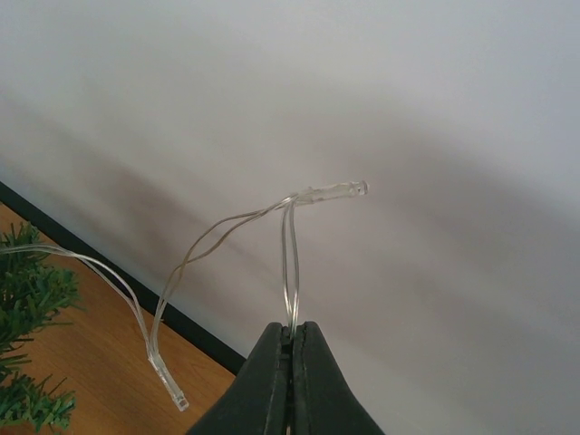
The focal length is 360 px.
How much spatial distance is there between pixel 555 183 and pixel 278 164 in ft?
0.52

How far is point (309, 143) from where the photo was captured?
0.23 metres

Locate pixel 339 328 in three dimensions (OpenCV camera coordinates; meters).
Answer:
(0.044, 0.101, 0.316)

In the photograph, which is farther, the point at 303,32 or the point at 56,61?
the point at 56,61

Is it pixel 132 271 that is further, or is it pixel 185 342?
pixel 132 271

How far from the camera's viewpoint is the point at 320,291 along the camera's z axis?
302 mm

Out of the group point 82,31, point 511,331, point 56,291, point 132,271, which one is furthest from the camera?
point 132,271

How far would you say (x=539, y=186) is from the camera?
0.582ft

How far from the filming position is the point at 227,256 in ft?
1.11

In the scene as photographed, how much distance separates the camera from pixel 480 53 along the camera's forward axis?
0.16 metres

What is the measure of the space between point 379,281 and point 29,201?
50.1 cm

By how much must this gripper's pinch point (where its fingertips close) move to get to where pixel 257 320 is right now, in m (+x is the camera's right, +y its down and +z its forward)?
(-0.035, 0.078, 0.278)

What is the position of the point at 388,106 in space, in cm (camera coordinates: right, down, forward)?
(5.4, -5.9, 19.2)

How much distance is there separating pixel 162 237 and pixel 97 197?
0.314 feet

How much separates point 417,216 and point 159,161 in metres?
0.22

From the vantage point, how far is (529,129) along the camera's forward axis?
0.17 meters

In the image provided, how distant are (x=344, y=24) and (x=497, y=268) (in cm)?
16.6

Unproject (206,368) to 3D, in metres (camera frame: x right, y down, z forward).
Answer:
(-0.096, 0.175, 0.406)

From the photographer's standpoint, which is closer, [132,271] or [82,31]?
[82,31]

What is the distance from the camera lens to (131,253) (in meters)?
0.43

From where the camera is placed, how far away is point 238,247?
12.67 inches

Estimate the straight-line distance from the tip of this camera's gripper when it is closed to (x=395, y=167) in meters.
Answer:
0.14

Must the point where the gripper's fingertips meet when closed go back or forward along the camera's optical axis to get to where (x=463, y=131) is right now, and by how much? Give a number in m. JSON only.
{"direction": "forward", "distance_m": 0.085}

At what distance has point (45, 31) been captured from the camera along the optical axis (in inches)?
11.50

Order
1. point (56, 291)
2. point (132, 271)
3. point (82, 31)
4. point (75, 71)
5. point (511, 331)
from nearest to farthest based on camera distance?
1. point (56, 291)
2. point (511, 331)
3. point (82, 31)
4. point (75, 71)
5. point (132, 271)

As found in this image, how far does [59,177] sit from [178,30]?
0.934 feet

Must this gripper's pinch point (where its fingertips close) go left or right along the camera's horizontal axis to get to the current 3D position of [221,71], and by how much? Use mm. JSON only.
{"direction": "left", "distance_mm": 46}
